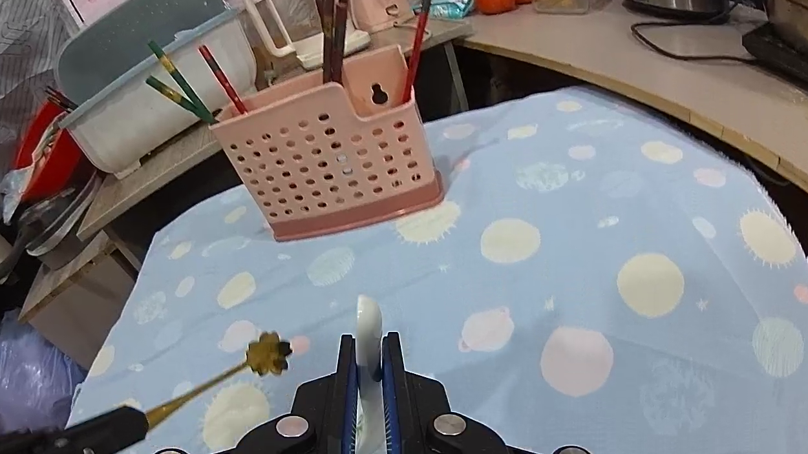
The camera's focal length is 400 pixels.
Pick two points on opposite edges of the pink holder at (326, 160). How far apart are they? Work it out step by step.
Real span ≈ 16.1 cm
Edges: (301, 75), (348, 229)
Apparent span = √((348 − 301)² + (229 − 75)²) = 161 px
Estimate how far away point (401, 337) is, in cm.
28.1
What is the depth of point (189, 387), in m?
0.310
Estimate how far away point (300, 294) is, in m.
0.352
